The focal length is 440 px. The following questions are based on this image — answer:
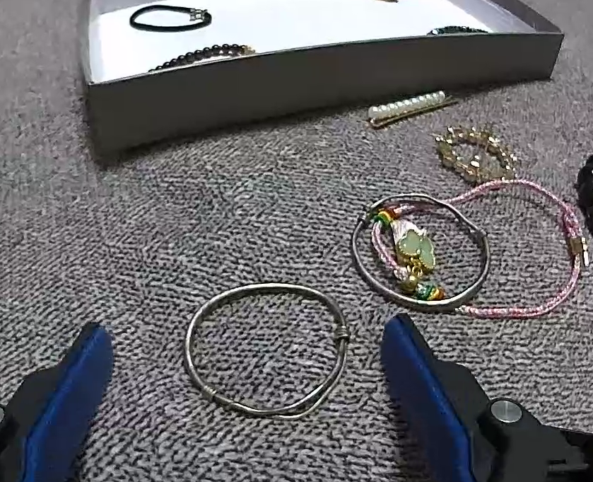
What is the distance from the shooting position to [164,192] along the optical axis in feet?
0.53

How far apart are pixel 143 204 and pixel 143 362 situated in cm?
6.6

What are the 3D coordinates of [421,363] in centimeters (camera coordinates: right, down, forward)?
(2.9, 2.8, 9.5)

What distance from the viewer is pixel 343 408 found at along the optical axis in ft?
0.37

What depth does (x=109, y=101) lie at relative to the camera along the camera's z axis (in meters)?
0.16

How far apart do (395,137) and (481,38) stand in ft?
0.28

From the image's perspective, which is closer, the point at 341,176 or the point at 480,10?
the point at 341,176

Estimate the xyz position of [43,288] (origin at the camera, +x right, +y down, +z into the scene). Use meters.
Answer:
(-0.083, 0.017, 0.127)

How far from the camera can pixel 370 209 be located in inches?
6.39

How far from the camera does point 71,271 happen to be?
0.438 ft

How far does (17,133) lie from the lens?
0.18 meters

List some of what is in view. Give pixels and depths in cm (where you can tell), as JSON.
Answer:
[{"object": "pearl hairpin", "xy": [407, 107], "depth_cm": 20.6}, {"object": "green charm", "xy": [418, 253], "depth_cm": 14.6}, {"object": "pink cord bracelet", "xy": [568, 216]}, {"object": "grey box", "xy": [319, 78], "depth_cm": 18.8}, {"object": "black hair tie", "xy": [172, 18]}, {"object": "thin silver bangle", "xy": [193, 354]}]

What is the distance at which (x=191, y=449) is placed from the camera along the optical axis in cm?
10.0

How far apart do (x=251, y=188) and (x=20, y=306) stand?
95mm

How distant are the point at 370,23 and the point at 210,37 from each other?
0.11m

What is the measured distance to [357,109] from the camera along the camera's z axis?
0.20 metres

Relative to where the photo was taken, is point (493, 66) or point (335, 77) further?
point (493, 66)

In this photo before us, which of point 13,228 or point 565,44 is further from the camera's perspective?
point 565,44
